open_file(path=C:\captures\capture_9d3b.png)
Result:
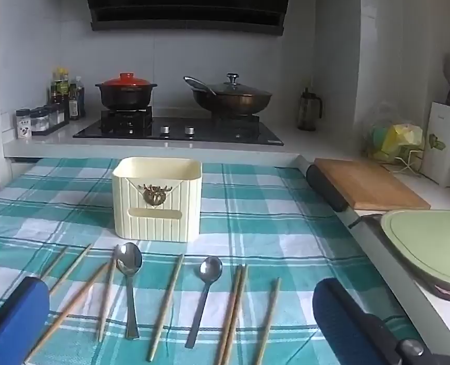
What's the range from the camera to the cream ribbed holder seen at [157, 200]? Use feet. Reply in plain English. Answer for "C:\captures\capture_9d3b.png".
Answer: From where the picture was taken, the cream ribbed holder seen at [157, 200] is about 1.8 feet away.
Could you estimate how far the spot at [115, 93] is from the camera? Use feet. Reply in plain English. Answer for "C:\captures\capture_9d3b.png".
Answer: Relative to the camera, the spot at [115, 93] sits at a depth of 3.8 feet.
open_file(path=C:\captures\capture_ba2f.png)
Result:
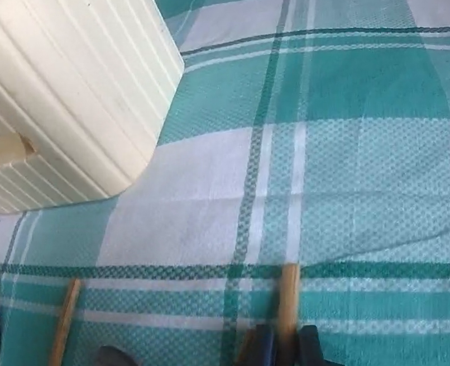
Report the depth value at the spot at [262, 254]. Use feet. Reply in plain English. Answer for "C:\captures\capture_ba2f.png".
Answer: The spot at [262, 254] sits 0.5 feet from the camera.
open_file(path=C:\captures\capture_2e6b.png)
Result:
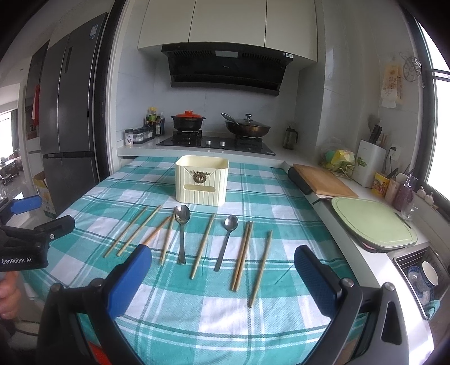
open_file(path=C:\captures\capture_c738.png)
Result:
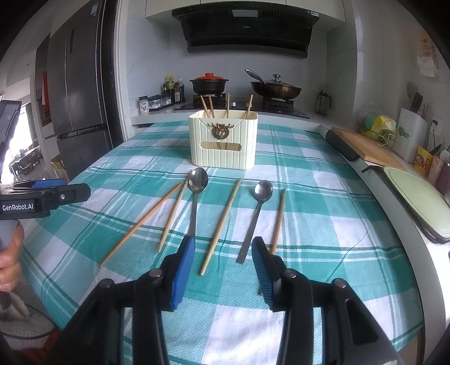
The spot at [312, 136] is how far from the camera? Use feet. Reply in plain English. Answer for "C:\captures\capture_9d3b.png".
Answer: The distance between the lens and the spot at [312, 136] is 4.4 feet.
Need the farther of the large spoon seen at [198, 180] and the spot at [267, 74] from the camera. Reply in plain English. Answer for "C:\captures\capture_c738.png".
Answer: Measured from the camera, the farther of the large spoon seen at [198, 180] and the spot at [267, 74] is the spot at [267, 74].
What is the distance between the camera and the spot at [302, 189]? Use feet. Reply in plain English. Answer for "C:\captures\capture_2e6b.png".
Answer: The scene depth at the spot at [302, 189] is 2.2 feet.
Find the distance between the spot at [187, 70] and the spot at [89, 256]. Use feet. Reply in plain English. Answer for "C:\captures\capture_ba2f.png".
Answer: Measured point to point, the spot at [187, 70] and the spot at [89, 256] are 0.5 feet apart.
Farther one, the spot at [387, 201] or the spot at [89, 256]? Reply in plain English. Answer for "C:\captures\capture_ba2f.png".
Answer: Between the spot at [89, 256] and the spot at [387, 201], the one that lies farther from the camera is the spot at [89, 256].
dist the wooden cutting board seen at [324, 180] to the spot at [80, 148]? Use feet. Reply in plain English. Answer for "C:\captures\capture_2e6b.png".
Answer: The Euclidean distance from the wooden cutting board seen at [324, 180] to the spot at [80, 148] measures 4.8 feet.
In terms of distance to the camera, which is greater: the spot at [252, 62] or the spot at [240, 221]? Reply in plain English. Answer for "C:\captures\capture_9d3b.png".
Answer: For the spot at [252, 62] versus the spot at [240, 221], the deeper object is the spot at [252, 62].
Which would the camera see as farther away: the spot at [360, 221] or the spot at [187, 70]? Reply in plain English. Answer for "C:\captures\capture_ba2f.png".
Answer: Of the spot at [360, 221] and the spot at [187, 70], the one farther from the camera is the spot at [187, 70].
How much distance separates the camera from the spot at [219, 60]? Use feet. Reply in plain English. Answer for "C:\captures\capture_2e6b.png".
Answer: The estimated depth of the spot at [219, 60] from the camera is 3.3 feet.
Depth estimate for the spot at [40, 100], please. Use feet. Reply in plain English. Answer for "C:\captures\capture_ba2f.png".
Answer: From the look of it, the spot at [40, 100] is 0.4 feet from the camera.
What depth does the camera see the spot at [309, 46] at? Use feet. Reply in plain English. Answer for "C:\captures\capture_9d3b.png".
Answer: From where the picture was taken, the spot at [309, 46] is about 4.8 feet away.
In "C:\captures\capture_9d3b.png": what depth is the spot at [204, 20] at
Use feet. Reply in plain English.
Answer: The range from the camera to the spot at [204, 20] is 4.3 feet.
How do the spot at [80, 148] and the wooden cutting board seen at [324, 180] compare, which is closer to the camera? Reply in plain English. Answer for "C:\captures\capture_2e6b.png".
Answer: Of the spot at [80, 148] and the wooden cutting board seen at [324, 180], the camera is closer to the wooden cutting board seen at [324, 180].
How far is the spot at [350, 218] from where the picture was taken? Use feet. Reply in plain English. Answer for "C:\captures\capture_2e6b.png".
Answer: The spot at [350, 218] lies at roughly 1.3 feet from the camera.
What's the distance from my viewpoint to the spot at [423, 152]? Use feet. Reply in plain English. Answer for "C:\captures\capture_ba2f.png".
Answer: The range from the camera to the spot at [423, 152] is 0.5 feet.
